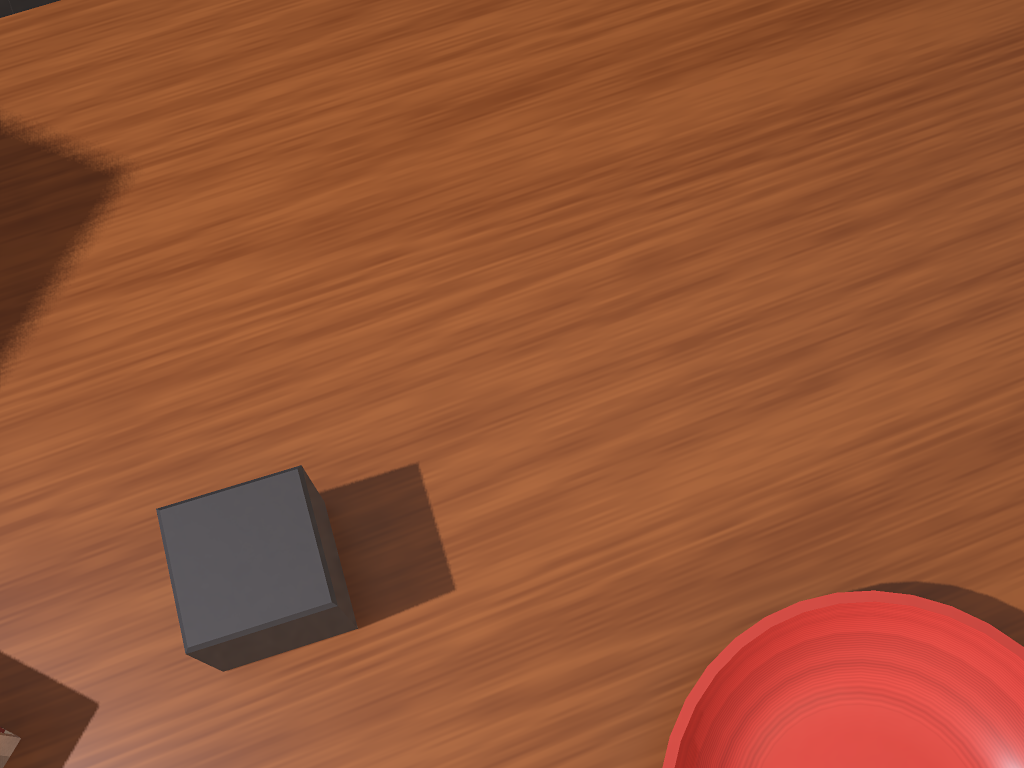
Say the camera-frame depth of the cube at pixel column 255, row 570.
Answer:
0.279 meters
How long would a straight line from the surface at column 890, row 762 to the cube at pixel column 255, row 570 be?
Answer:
0.181 meters
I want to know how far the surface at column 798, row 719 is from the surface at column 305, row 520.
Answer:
0.147 meters
